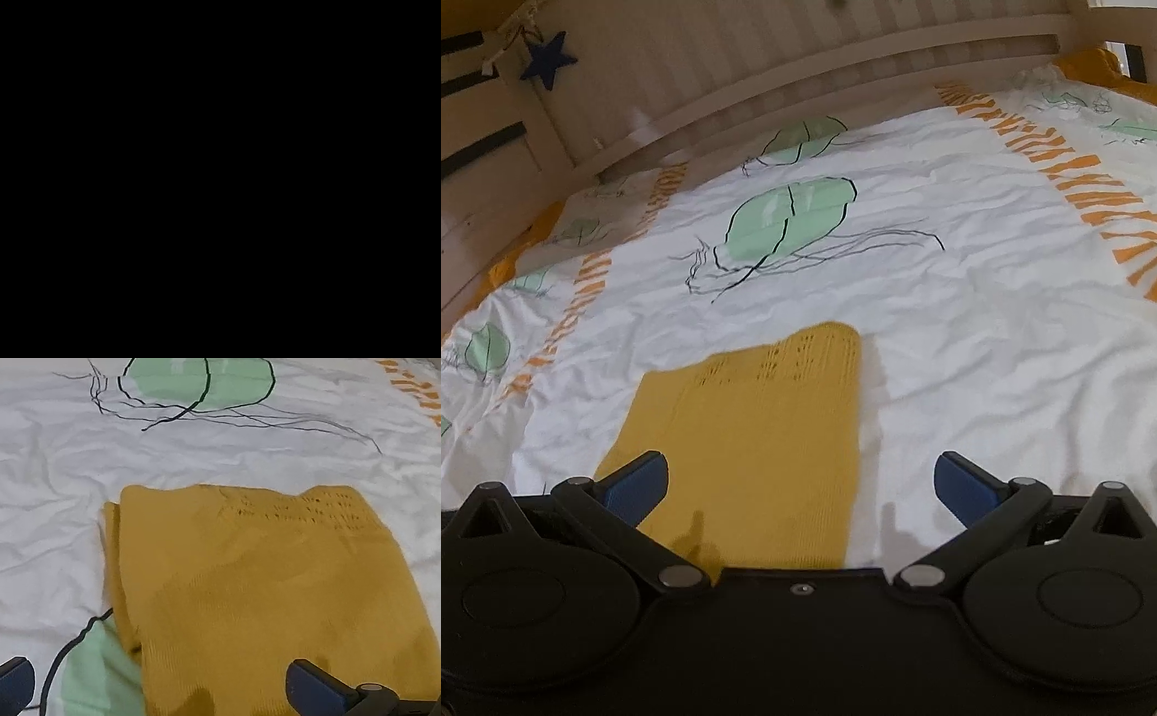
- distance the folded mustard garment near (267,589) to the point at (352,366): 0.60 metres.
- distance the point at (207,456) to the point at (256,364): 0.28 metres.
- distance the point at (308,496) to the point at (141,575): 0.15 metres.
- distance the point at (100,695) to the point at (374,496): 0.31 metres.
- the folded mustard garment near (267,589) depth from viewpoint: 0.24 metres.
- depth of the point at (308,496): 0.31 metres.
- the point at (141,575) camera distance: 0.24 metres.
